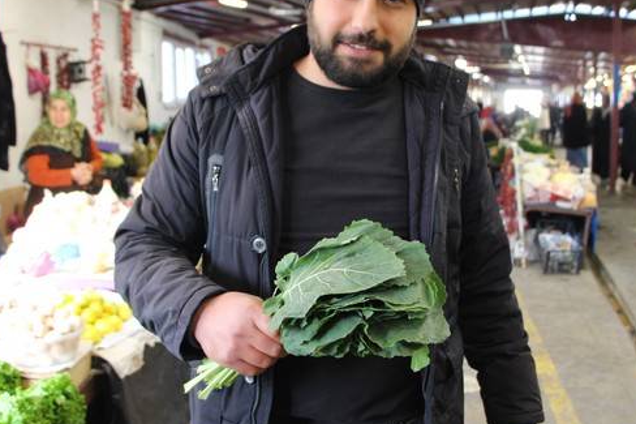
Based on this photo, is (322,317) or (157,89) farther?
(157,89)

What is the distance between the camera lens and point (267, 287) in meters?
1.44

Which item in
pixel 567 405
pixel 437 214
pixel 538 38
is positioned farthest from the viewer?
pixel 538 38

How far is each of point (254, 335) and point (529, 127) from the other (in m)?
15.2

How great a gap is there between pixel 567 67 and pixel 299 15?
24966 mm

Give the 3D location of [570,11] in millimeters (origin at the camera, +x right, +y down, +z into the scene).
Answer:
(6762, -5381, 17728)

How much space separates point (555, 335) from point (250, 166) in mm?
4871

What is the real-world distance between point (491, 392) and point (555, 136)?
2738cm

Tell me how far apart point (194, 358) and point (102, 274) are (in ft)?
9.25

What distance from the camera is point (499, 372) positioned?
1716 mm

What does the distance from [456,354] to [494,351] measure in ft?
0.58

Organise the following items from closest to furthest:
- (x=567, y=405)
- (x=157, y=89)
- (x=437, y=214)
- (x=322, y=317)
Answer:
(x=322, y=317), (x=437, y=214), (x=567, y=405), (x=157, y=89)

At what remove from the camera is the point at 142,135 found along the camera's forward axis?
42.6 ft

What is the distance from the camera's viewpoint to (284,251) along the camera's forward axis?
1.48m

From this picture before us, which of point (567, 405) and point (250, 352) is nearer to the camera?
point (250, 352)

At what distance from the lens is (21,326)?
290cm

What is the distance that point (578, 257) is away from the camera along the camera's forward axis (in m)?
7.54

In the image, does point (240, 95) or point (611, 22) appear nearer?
point (240, 95)

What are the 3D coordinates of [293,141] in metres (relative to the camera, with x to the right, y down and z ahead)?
(-0.05, -0.16, 1.53)

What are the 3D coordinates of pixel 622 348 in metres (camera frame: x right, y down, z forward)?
(2.39, 1.07, 5.33)

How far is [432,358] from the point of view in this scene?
1.49 metres

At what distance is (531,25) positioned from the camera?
59.9ft

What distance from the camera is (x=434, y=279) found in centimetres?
134
